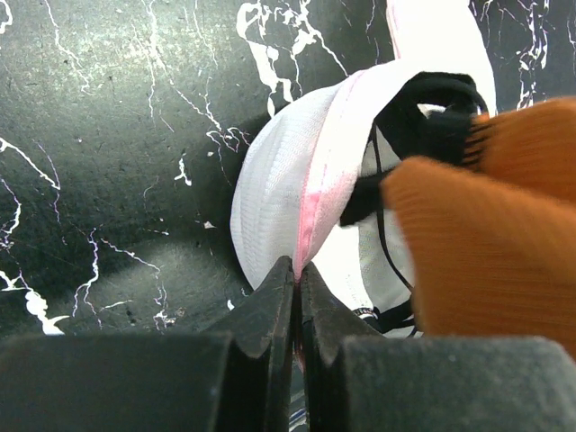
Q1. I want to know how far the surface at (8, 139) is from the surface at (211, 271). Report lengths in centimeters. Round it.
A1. 12cm

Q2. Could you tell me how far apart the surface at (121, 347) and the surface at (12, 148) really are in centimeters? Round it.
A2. 20cm

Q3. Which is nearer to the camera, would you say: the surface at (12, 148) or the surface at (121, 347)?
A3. the surface at (121, 347)

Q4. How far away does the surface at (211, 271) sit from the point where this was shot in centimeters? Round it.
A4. 25cm

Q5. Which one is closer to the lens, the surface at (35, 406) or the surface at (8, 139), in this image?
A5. the surface at (35, 406)

